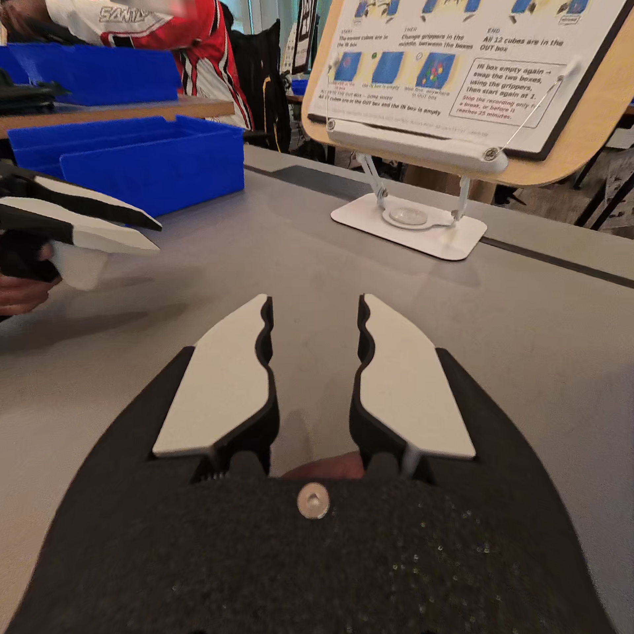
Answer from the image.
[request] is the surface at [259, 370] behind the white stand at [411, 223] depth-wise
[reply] nope
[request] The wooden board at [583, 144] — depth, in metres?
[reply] about 0.235 metres
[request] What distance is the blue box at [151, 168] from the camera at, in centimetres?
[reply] about 38.5 centimetres
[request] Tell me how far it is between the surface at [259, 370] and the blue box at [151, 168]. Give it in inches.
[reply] about 17.4 inches
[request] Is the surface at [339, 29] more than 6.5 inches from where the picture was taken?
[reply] yep
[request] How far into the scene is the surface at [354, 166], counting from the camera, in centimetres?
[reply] about 308.2 centimetres
